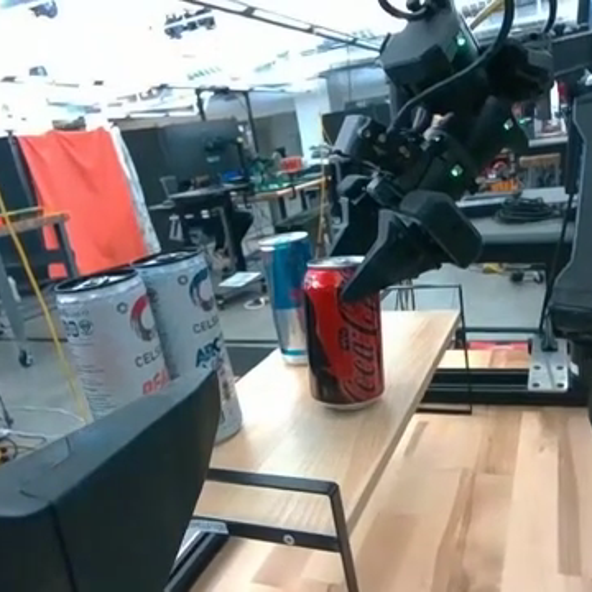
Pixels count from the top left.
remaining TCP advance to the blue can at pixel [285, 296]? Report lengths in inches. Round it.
16
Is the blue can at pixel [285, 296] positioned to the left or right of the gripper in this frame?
left
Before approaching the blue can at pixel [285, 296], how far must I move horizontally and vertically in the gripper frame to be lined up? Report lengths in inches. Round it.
left by 3; down by 5
